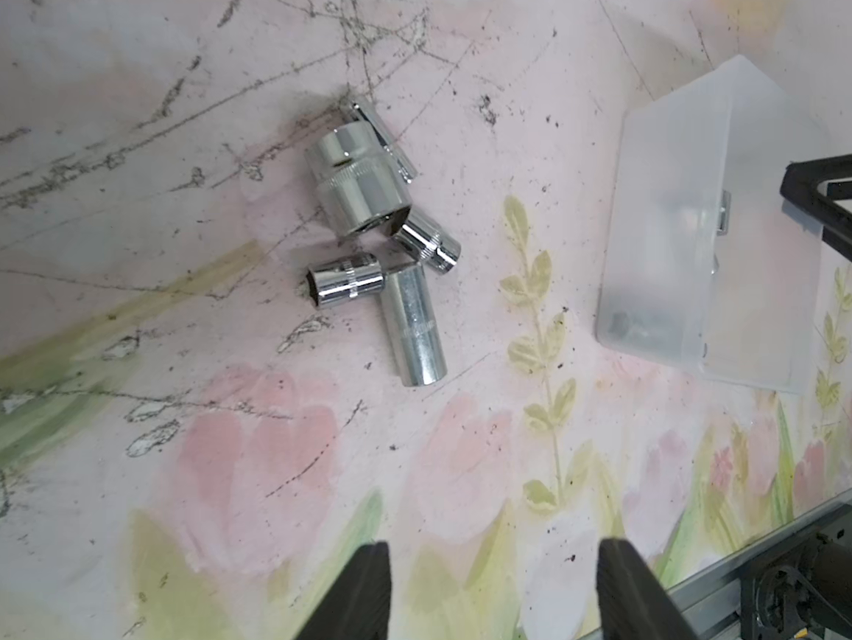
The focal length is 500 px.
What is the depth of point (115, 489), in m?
0.159
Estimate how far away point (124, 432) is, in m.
0.161
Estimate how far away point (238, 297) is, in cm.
17.9
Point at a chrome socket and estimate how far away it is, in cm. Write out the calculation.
Pixel: (348, 278)
Edges: (308, 289), (382, 269)
Apparent size = sqrt((382 - 308)^2 + (289 - 269)^2) = 77 px
Physical size ≈ 2.8 cm
Distance = focal length * physical size / apparent size = 500 * 2.8 / 77 = 18.2 cm
